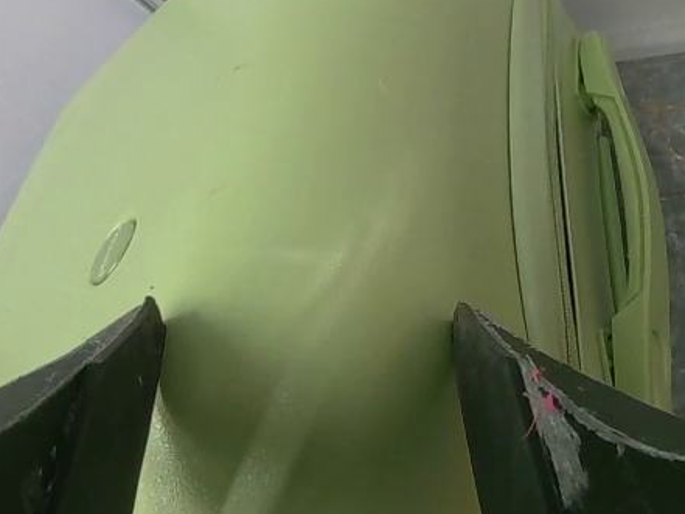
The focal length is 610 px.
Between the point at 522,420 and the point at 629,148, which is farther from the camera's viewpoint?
the point at 629,148

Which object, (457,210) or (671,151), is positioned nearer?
(457,210)

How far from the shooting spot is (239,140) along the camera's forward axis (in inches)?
7.00

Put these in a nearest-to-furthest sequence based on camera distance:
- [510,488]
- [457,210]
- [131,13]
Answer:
1. [510,488]
2. [457,210]
3. [131,13]

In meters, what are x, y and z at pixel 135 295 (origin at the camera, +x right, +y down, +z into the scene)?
(-0.062, 0.012, 0.180)

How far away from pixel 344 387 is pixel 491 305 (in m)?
0.05

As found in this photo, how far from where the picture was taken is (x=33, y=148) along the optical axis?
0.62 meters

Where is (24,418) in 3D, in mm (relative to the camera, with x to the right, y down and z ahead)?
(-43, 22, 80)

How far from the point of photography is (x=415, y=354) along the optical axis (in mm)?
145

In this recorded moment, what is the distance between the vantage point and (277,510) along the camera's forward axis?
0.14 metres

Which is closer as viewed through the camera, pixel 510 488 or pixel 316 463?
pixel 510 488

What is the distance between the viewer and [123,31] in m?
0.66

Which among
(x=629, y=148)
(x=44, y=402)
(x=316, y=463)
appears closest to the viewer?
(x=44, y=402)

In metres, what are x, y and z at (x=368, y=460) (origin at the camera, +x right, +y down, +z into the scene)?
(0.006, 0.045, 0.137)

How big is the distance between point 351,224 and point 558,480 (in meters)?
0.08

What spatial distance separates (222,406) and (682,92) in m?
0.35

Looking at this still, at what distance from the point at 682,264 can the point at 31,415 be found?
321 mm

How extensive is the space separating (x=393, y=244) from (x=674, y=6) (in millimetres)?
328

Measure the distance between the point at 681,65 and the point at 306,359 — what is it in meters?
0.35

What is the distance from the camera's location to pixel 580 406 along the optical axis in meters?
0.09

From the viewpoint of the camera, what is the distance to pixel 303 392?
0.448 feet

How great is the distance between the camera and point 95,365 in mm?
104

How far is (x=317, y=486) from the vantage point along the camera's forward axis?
135 millimetres
